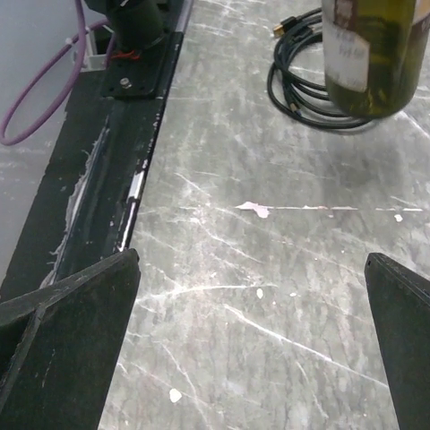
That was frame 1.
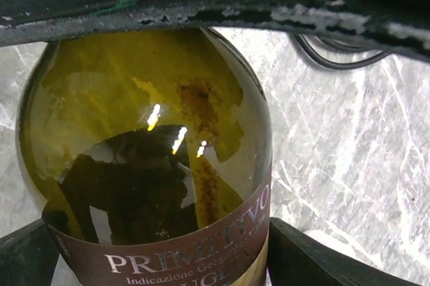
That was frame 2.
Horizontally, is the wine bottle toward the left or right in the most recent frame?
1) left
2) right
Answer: 1
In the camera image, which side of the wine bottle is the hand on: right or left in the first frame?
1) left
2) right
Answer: 1
